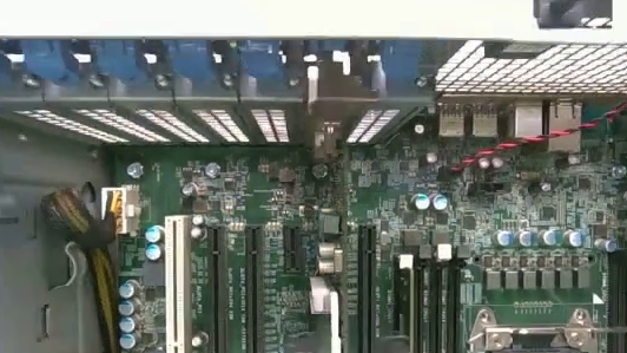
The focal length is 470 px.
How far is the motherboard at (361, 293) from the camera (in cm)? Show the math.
Real span ≈ 27.5 cm
Edge pixels: (120, 301), (614, 286)
Apparent span = √((614 - 120)² + (301 - 286)²) = 494 px
Depth = focal length · real span / apparent span = 470 · 27.5 / 494 = 26.2 cm
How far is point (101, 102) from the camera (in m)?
0.147
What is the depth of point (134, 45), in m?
0.129
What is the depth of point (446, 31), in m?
0.106
